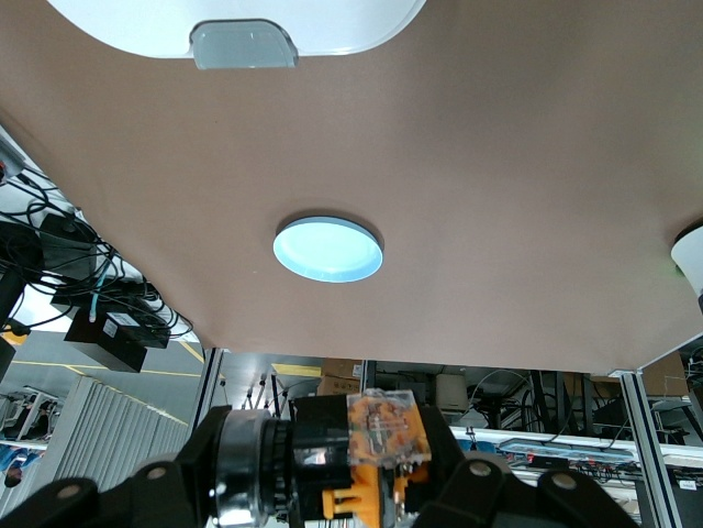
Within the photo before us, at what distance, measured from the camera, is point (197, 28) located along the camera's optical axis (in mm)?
256

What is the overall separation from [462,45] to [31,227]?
767 millimetres

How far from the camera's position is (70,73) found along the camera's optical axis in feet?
1.536

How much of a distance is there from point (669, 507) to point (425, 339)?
708 millimetres

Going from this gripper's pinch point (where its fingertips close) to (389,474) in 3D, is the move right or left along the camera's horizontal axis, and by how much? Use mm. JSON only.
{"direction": "right", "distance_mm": 21}

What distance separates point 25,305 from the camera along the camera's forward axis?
1043mm

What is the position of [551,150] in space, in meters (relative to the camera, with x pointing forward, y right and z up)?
(0.501, 0.235, 0.137)

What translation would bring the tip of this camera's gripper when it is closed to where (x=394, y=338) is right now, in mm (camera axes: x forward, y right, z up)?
(878, 111, -117)

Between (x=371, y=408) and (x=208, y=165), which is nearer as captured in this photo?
(x=371, y=408)

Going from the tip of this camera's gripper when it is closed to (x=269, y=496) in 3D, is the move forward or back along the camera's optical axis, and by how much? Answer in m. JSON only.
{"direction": "back", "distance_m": 0.041}

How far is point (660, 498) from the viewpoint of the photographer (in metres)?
1.023

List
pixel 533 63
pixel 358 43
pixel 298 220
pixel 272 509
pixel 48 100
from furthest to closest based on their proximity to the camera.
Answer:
1. pixel 298 220
2. pixel 48 100
3. pixel 533 63
4. pixel 358 43
5. pixel 272 509

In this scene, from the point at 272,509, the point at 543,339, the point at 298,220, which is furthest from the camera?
the point at 543,339

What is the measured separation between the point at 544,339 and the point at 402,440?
0.951 metres

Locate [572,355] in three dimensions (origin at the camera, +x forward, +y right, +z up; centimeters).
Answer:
(105.0, 54.4, -22.4)

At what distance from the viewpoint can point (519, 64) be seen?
415mm

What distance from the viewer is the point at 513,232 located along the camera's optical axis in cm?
64.1

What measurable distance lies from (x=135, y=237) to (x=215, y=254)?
140 millimetres

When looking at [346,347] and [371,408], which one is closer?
[371,408]

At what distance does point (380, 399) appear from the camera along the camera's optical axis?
0.145 m

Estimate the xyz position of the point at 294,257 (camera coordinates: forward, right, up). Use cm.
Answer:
(74.4, -10.3, 1.4)

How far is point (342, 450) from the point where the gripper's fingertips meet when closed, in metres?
0.040

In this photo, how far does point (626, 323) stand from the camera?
0.872m

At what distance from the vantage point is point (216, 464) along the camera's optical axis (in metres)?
0.123

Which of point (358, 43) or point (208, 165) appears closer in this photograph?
point (358, 43)

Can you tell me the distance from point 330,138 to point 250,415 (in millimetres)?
429
